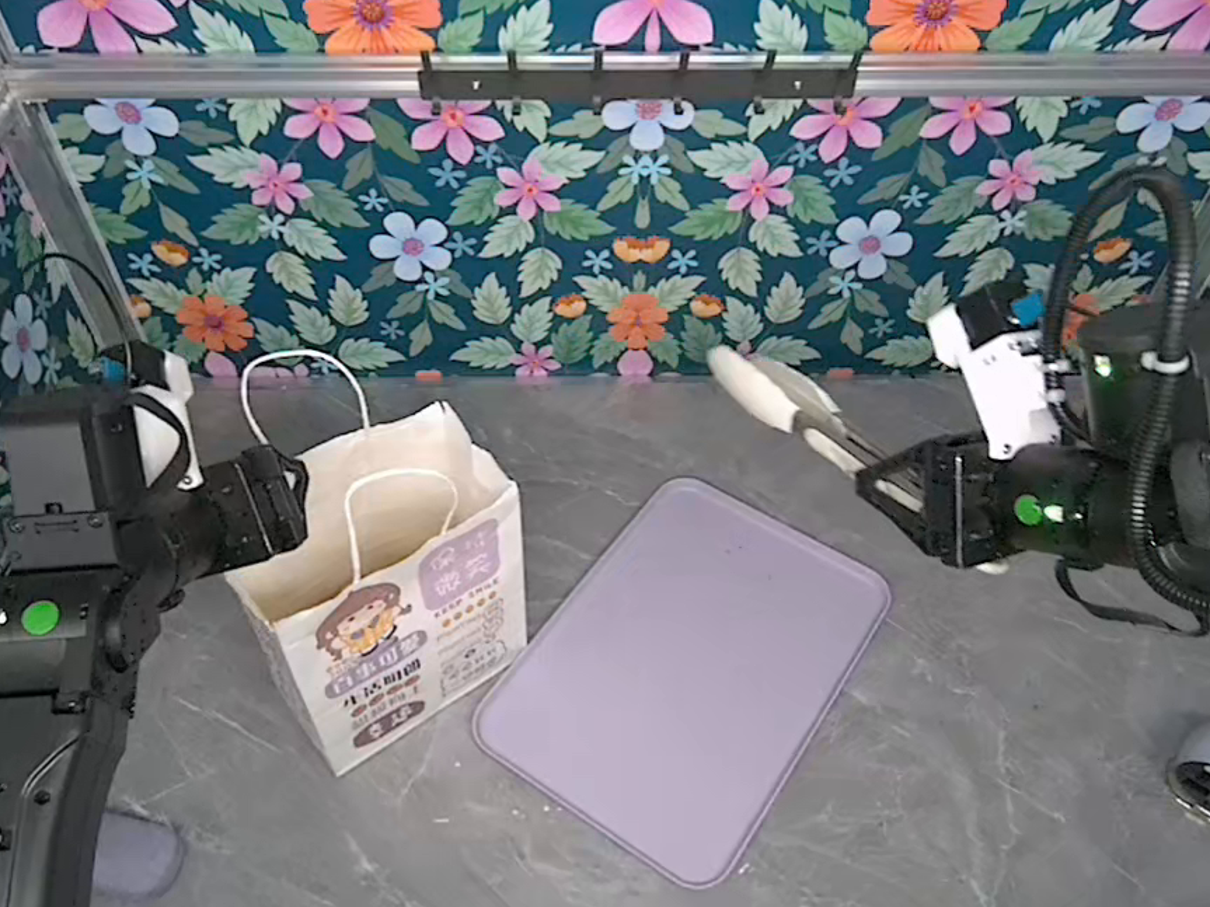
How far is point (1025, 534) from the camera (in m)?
0.53
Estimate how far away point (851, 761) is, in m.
0.94
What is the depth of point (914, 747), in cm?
94.6
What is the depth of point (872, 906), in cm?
85.9
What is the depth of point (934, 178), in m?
1.06
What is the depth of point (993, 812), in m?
0.91
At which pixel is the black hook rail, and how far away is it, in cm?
(515, 83), 93.6 cm
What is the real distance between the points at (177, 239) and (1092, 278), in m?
1.02
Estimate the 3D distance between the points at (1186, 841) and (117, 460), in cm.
90.7
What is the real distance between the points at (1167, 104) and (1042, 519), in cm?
69.0
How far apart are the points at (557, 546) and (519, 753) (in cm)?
23.6
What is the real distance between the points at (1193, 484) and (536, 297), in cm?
83.3
